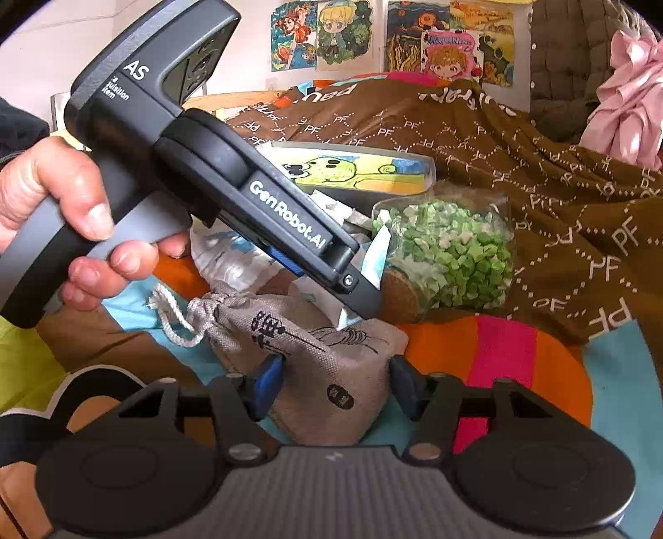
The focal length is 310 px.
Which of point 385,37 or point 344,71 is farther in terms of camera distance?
point 344,71

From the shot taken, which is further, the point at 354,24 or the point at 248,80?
the point at 248,80

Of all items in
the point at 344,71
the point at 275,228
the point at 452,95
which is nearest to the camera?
the point at 275,228

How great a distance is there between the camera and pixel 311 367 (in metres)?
0.142

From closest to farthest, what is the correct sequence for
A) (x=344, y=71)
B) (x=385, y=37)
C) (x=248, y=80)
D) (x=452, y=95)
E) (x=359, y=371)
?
(x=359, y=371) < (x=452, y=95) < (x=385, y=37) < (x=344, y=71) < (x=248, y=80)

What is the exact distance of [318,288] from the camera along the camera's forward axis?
0.194m

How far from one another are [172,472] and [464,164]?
0.532 m

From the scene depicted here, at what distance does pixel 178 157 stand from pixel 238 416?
78 millimetres

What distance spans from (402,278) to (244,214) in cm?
13.3

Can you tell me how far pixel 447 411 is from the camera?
7.1 cm

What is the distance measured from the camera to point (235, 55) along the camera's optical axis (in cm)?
120.8

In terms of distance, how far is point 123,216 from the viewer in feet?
0.335

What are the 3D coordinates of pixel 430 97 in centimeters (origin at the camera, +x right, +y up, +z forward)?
(24.5, 49.4, 65.8)

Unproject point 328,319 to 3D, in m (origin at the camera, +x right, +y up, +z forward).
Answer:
(-0.004, -0.018, 0.180)

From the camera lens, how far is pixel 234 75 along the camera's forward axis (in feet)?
4.181

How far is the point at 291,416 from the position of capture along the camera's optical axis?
0.135m

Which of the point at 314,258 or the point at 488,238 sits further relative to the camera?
the point at 488,238

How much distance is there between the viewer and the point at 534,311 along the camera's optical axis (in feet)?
0.648

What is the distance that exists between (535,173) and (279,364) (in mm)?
498

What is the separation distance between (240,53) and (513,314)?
1701 millimetres

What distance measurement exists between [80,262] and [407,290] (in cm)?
19.0

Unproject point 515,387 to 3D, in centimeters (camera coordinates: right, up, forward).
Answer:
(5.4, -3.0, 7.8)

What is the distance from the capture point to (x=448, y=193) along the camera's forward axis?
28.7 cm
